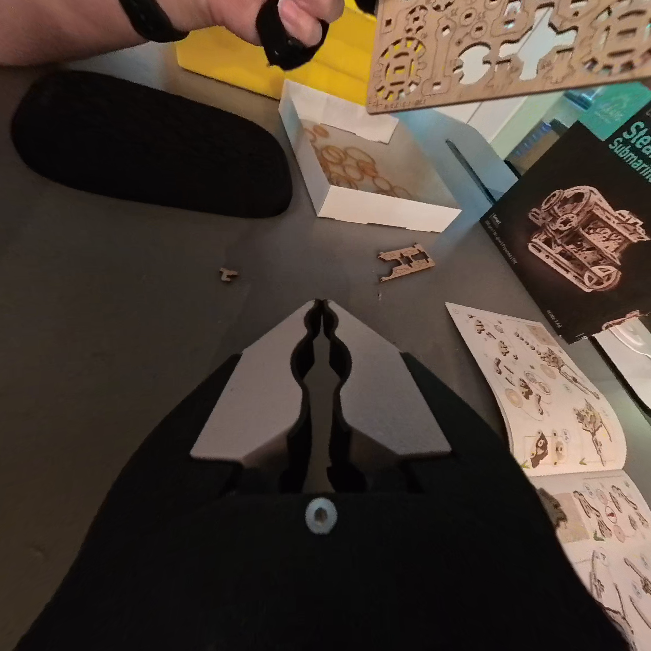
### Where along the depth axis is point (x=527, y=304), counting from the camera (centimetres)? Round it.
32cm.

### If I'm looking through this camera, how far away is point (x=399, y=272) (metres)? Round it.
Roughly 0.26m from the viewpoint.

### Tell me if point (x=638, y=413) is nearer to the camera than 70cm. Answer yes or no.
Yes.

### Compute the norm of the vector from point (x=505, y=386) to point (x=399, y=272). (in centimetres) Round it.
Looks like 13cm.

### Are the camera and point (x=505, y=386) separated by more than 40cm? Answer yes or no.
No.

